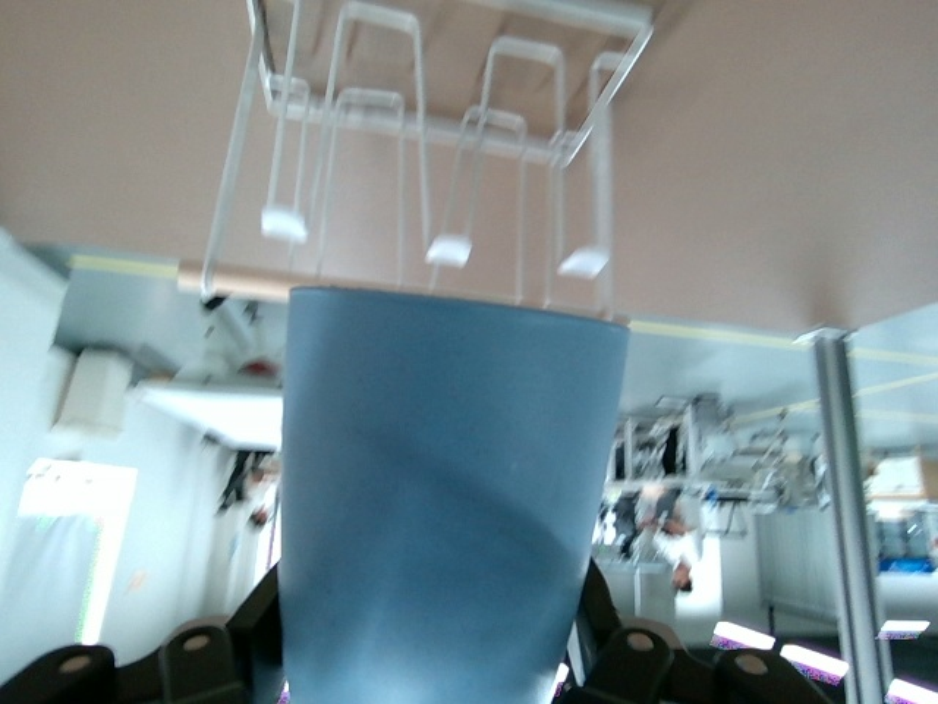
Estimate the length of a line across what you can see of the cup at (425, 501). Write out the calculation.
Actual span: about 6.2 cm
Edges: (284, 494), (597, 511)
Apparent span = sqrt((597 - 284)^2 + (511 - 494)^2) = 313 px
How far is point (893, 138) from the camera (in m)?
0.418
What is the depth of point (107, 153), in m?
0.480
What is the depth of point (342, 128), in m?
0.434
